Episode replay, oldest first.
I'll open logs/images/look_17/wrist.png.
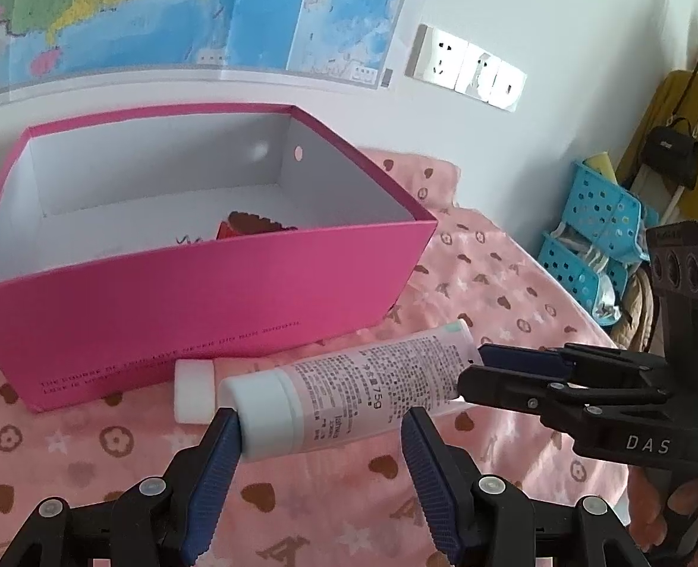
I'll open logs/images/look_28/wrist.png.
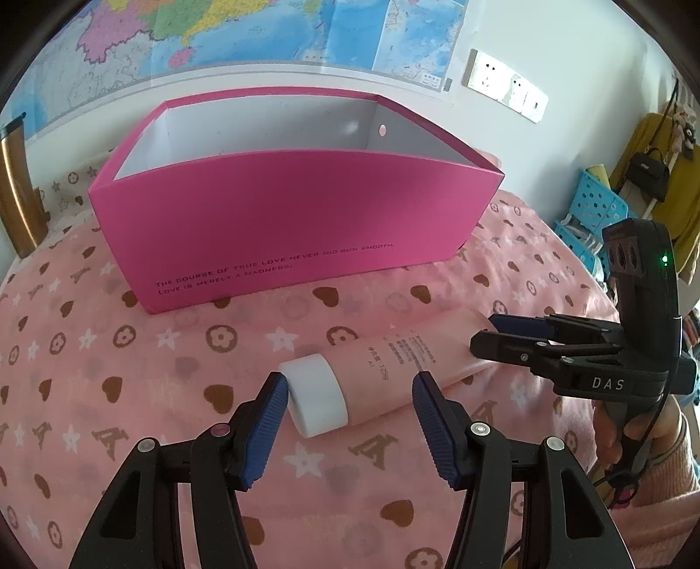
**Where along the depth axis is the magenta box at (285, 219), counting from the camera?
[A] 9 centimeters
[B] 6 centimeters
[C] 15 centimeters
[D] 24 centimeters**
C

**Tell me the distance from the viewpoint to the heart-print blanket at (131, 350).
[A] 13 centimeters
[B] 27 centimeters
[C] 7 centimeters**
A

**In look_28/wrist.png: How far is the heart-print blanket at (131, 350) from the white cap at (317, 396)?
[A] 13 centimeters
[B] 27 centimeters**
A

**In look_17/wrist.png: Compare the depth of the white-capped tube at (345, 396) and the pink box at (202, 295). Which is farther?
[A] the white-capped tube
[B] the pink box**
B

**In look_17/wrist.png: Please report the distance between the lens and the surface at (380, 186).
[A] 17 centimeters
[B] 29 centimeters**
B

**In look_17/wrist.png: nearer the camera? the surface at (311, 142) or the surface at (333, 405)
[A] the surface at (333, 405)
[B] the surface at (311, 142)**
A

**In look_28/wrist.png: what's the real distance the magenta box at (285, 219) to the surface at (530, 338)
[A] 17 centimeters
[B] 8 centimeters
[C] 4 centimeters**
A

